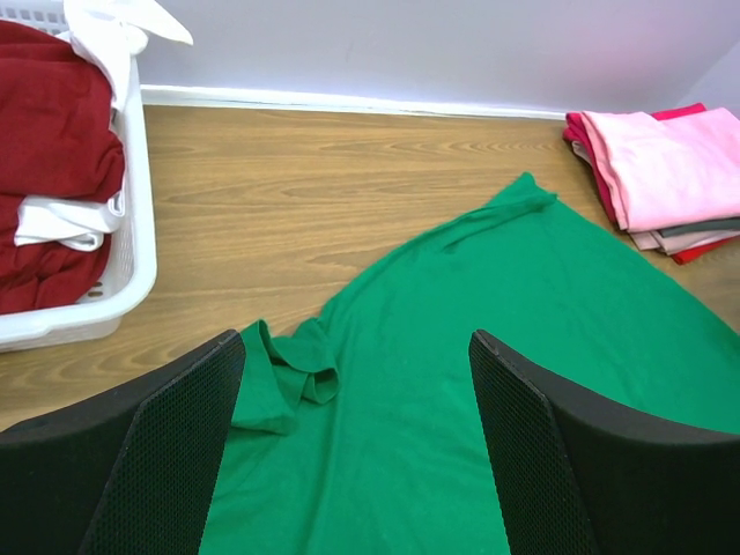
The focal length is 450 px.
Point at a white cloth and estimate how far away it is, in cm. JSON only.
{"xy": [78, 224], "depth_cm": 35.7}
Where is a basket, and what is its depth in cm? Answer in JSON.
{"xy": [130, 274], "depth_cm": 31.2}
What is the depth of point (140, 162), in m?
0.344
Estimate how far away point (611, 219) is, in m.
0.645
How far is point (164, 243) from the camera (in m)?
0.429
